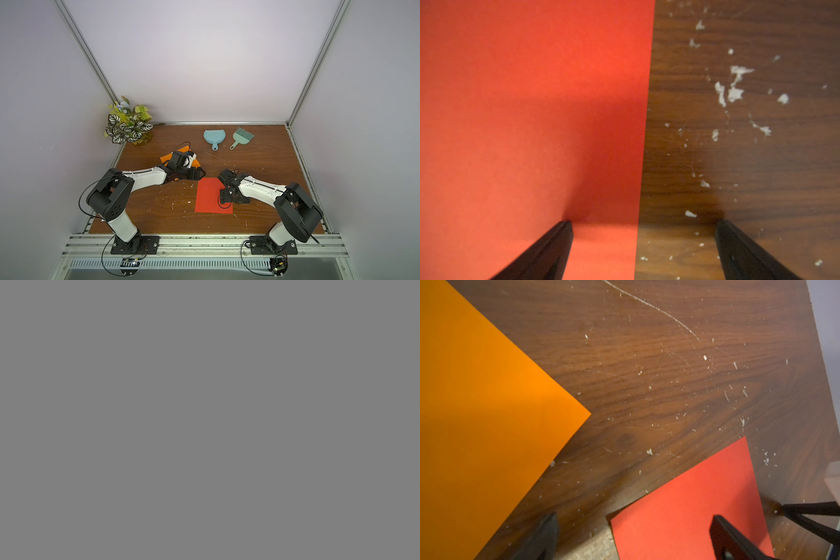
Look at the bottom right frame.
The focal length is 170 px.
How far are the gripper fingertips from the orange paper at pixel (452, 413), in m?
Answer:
0.104 m from the fingertips.
